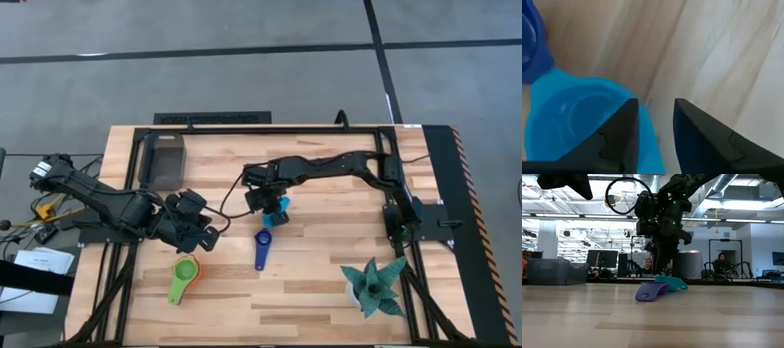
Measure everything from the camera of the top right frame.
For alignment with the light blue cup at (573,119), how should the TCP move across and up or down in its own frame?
4 centimetres left, then 2 centimetres down
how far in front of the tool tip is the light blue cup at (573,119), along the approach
2 centimetres
